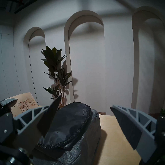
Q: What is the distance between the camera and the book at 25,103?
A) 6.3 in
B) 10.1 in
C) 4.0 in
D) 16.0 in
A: D
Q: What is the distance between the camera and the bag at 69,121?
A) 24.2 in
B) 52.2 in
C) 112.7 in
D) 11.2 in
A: D
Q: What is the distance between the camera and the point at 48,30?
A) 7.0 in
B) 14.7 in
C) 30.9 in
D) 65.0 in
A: D
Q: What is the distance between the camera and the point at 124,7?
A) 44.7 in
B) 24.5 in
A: A
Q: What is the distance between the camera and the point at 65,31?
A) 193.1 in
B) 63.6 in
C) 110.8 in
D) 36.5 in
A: B
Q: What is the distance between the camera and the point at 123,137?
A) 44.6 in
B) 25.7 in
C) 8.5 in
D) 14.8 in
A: D
